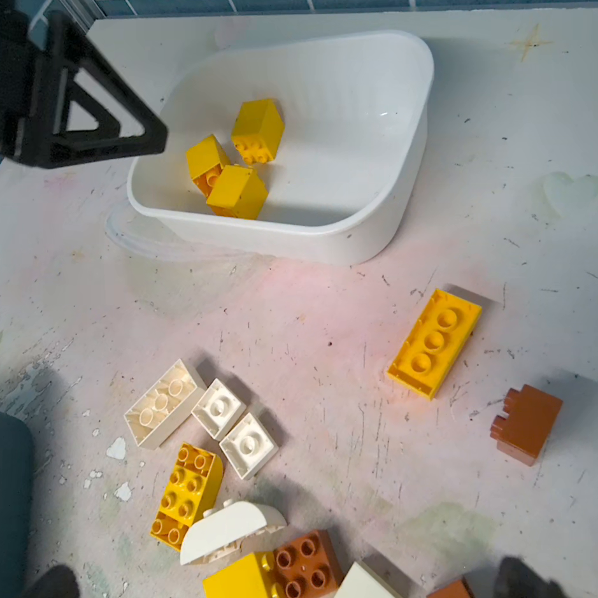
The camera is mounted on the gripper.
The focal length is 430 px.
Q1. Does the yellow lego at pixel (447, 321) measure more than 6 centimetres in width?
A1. No.

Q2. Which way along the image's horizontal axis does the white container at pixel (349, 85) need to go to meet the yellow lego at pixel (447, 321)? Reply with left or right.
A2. Right.

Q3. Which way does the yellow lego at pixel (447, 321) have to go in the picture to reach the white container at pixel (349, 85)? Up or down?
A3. Up.

